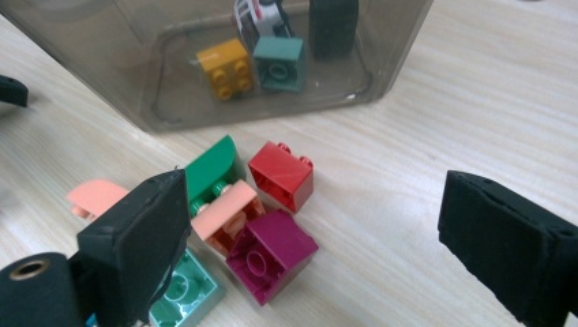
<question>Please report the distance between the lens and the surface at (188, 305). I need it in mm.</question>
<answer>Roughly 149 millimetres</answer>
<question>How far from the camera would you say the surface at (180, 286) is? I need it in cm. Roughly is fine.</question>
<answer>Roughly 15 centimetres</answer>
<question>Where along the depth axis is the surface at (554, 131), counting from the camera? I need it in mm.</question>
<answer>Roughly 195 millimetres</answer>
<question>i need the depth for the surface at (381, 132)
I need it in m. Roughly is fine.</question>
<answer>Roughly 0.21 metres</answer>
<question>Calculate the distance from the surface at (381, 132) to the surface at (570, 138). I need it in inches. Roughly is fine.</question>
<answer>Roughly 5 inches</answer>
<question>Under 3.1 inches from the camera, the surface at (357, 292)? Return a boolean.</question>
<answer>False</answer>
